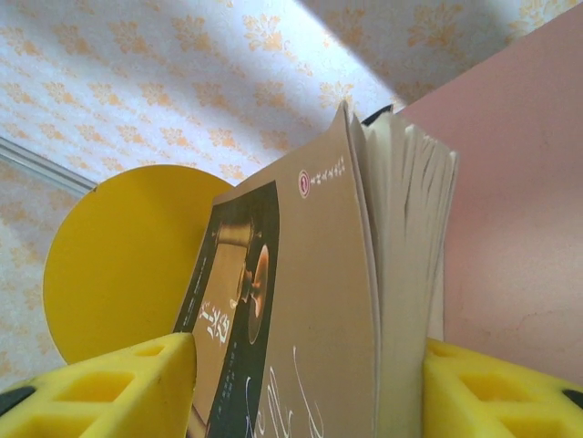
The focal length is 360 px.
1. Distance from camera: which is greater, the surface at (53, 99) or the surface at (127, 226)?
the surface at (53, 99)
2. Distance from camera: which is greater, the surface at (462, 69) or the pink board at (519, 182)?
the surface at (462, 69)
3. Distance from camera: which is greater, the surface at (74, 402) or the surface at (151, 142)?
the surface at (151, 142)
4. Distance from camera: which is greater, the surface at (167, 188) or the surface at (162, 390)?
the surface at (167, 188)
